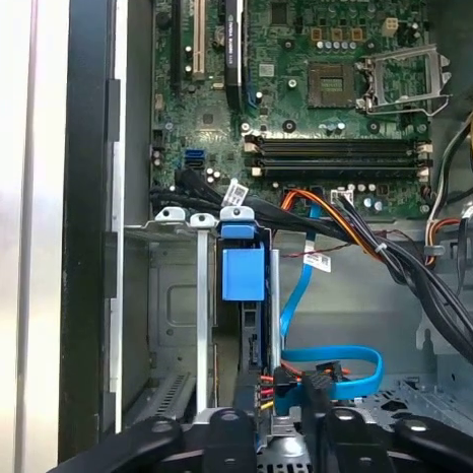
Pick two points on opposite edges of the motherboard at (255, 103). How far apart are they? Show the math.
Actual span ~ 23.4 cm
Opposite edges: (153, 103), (420, 103)
Span in the image = 420 - 153 = 267 px
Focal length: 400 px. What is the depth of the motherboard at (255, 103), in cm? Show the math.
Depth = focal length * actual span / span in the image = 400 * 23.4 / 267 = 35.1 cm
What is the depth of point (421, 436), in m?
0.10
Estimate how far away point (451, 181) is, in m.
0.36
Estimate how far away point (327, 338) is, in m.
0.36
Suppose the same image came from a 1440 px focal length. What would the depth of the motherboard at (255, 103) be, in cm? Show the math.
Depth = focal length * actual span / span in the image = 1440 * 23.4 / 267 = 126.2 cm
